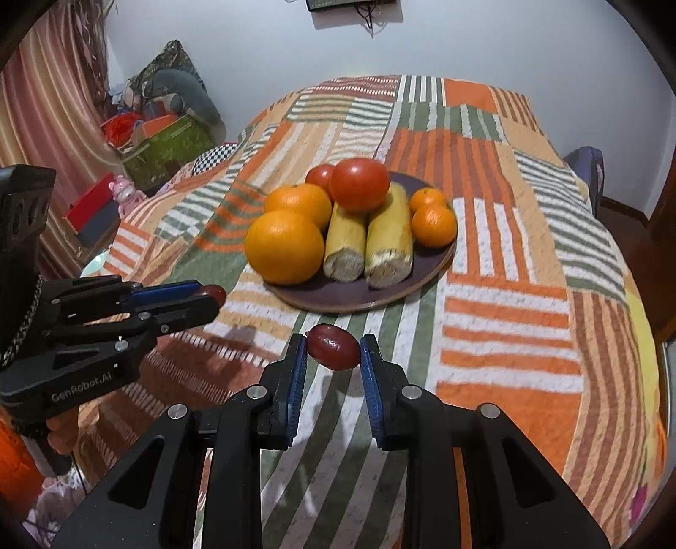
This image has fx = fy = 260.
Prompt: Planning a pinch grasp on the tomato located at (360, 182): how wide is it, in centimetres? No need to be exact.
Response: 5 cm.

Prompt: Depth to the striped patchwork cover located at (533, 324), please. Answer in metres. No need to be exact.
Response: 0.15 m.

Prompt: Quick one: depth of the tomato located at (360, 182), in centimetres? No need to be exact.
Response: 19 cm.

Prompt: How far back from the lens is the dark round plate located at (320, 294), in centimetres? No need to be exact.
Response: 21 cm.

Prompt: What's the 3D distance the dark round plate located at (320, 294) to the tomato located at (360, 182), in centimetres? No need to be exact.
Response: 9 cm.

